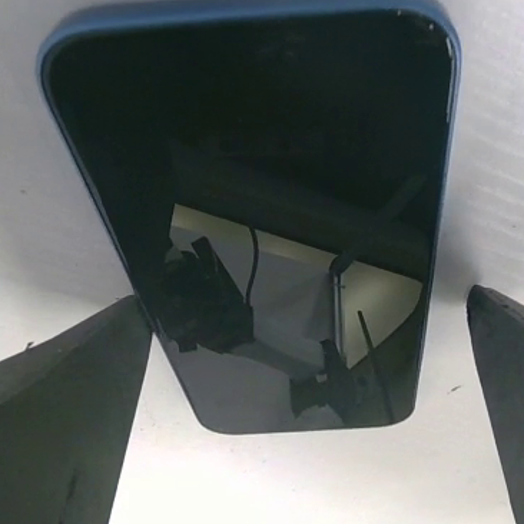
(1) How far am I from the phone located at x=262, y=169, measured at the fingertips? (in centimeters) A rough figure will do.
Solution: roughly 5 cm
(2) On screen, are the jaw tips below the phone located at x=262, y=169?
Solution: yes
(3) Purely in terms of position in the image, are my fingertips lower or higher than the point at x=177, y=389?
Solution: higher
